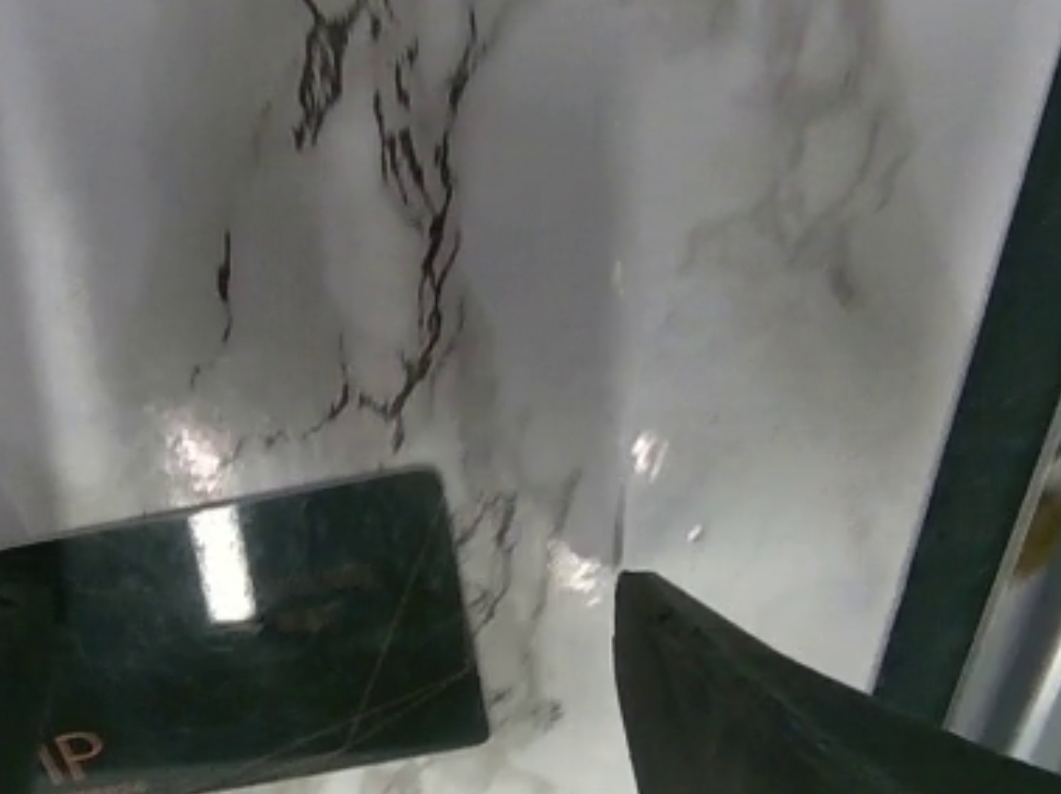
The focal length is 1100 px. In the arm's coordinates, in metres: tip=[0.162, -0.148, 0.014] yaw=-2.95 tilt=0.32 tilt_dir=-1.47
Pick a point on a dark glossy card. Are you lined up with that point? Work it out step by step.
Dark glossy card: at (228, 621)
Going straight down, the gripper lands at: (333, 579)
Gap right in the picture ≈ -0.015 m
Gap up in the picture ≈ -0.006 m
Picture right, in the arm's axes = (cos(yaw), sin(yaw)) = (cos(-2.95), sin(-2.95)) = (-0.982, -0.190)
Picture up, in the arm's axes = (-sin(yaw), cos(yaw)) = (0.190, -0.982)
Move = gap right × picture right + gap up × picture up = -0.015 × (-0.982, -0.190) + (-0.006) × (0.190, -0.982) = (0.014, 0.009) m
New position = tip + move = (0.162, -0.148) + (0.014, 0.009) = (0.176, -0.139) m
Distance to move = √(0.014² + 0.009²) = 0.017 m
Lined up (within 0.02 m)? 0.017 < 0.02, so yes
